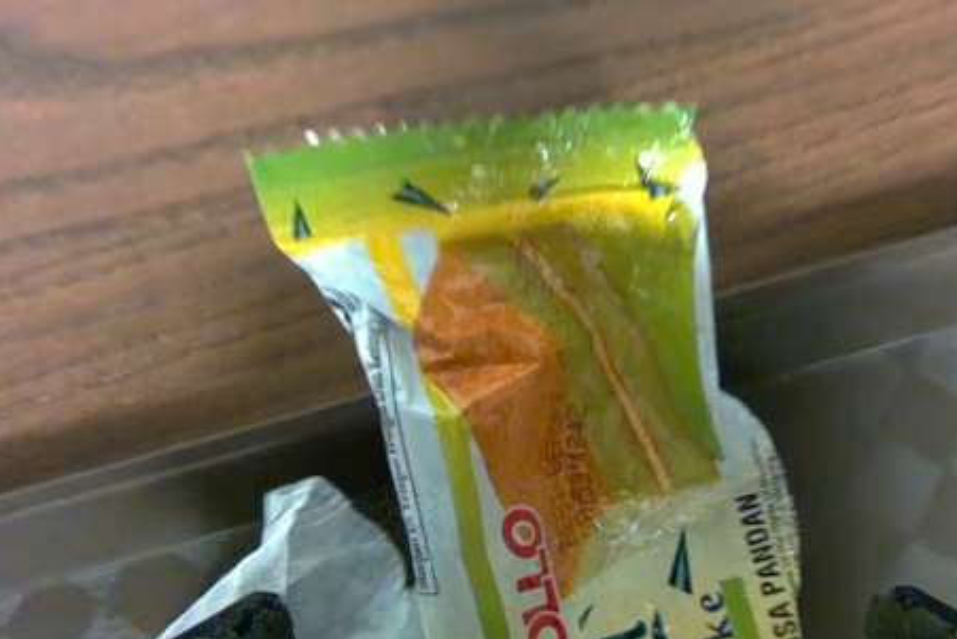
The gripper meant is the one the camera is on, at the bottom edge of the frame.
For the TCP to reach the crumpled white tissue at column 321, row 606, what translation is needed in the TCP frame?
left: 1.3 inches; up: 0.2 inches; back: 0.1 inches
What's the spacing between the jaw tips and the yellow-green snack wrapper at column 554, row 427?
1.2 inches
